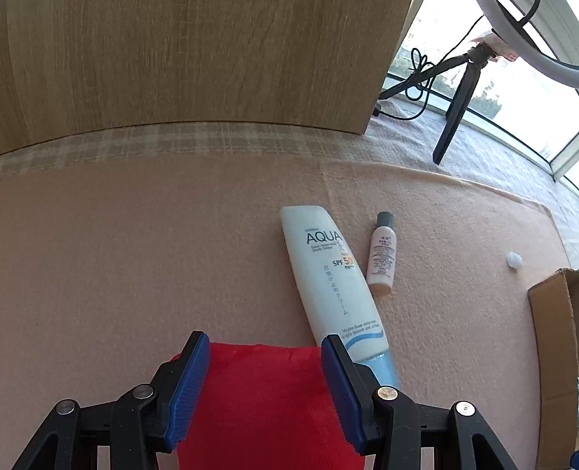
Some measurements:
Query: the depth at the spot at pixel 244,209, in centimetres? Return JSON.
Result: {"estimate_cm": 20.9}
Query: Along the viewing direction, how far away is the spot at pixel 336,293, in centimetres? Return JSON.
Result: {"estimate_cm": 16.2}
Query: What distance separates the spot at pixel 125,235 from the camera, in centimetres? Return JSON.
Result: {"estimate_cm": 17.4}
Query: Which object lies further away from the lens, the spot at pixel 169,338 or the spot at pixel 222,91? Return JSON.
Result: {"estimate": "spot at pixel 222,91"}
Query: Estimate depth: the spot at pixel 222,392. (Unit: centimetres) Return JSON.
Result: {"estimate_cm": 10.5}
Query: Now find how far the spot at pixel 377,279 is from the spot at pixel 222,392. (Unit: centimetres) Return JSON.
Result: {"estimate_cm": 12.8}
